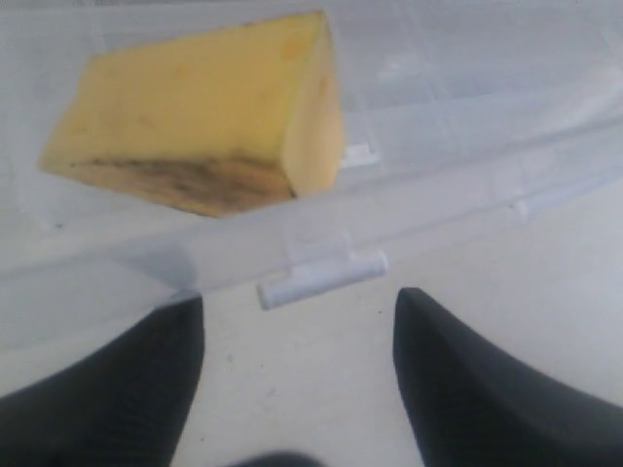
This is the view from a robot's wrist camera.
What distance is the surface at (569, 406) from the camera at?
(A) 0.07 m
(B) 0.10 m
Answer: A
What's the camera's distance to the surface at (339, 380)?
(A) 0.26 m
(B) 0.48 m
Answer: A
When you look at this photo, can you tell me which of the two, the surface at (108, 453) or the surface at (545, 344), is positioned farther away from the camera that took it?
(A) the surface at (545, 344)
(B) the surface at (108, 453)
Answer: A
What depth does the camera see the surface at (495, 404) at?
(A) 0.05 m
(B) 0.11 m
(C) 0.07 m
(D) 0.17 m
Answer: C
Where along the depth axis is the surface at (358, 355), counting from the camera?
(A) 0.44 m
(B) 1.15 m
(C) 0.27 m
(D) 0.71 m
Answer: C
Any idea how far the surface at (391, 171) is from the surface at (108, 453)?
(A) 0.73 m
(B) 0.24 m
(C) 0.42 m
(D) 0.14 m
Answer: B
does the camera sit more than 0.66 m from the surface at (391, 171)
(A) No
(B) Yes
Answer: A
